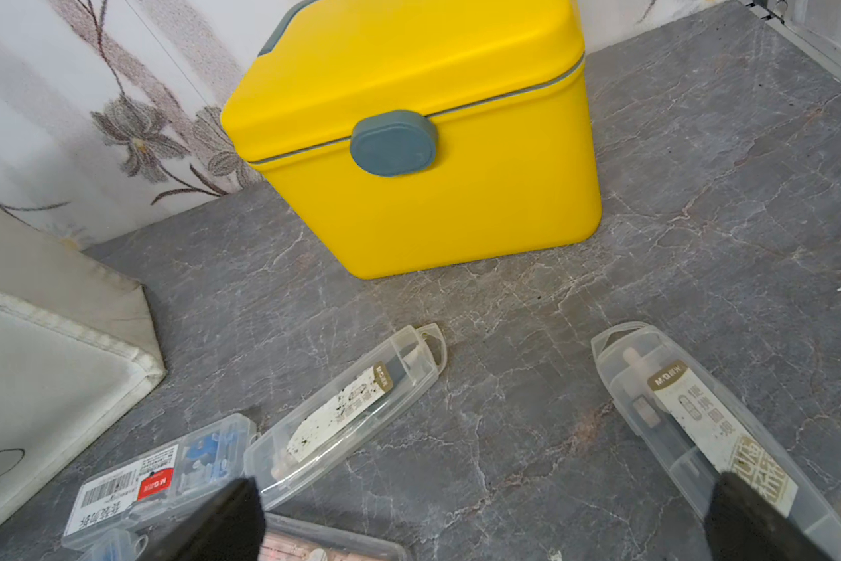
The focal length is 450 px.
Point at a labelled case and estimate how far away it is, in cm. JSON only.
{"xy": [676, 405], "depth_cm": 21.8}
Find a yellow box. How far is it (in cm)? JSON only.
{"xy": [407, 111], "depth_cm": 23.2}
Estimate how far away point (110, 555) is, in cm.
27.2
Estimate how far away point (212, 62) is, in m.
0.454
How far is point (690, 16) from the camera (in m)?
0.443
